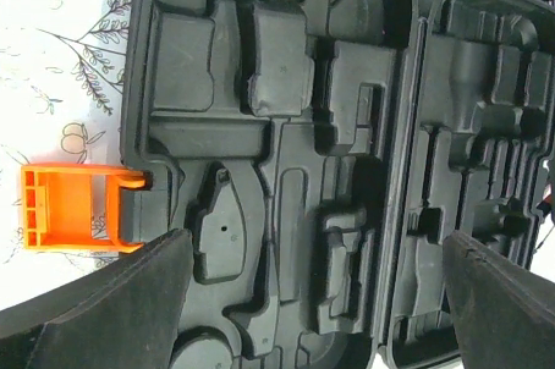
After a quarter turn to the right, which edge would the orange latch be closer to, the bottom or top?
top

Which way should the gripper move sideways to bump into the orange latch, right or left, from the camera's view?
left

